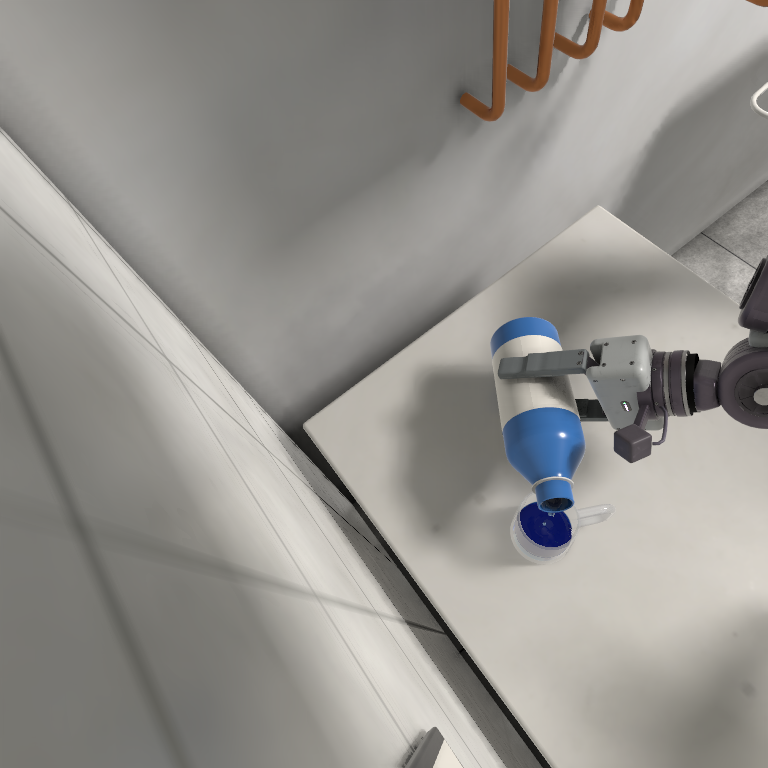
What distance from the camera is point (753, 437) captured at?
63.7 cm

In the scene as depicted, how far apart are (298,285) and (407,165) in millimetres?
217

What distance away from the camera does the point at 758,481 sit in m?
0.615

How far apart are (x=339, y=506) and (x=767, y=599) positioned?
64.6 cm

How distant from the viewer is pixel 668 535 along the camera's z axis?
607mm

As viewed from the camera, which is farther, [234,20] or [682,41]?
[682,41]

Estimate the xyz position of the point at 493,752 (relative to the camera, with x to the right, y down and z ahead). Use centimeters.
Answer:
(11.3, 38.1, 56.2)

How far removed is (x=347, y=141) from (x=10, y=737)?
2.129 ft

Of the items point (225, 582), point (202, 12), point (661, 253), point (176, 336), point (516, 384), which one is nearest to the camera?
point (225, 582)

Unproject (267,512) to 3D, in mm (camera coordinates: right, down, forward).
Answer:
(-73, 80, 339)

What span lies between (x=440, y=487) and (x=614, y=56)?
703mm

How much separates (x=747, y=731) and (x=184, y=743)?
0.627 meters

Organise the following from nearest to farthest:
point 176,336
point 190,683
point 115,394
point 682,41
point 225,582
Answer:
point 190,683
point 225,582
point 115,394
point 176,336
point 682,41

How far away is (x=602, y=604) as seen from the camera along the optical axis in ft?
1.929

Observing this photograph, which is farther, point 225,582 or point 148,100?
point 148,100

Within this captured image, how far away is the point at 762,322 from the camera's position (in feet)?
1.463

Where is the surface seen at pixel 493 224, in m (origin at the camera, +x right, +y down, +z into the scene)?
(0.192, -0.280, 0.953)

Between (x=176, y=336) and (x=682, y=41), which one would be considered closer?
(x=176, y=336)

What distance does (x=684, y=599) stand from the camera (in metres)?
0.578

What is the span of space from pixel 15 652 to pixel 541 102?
0.894 m

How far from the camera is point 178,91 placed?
18.89 inches

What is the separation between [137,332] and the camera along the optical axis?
1.162ft

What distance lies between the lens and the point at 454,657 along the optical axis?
1043 mm
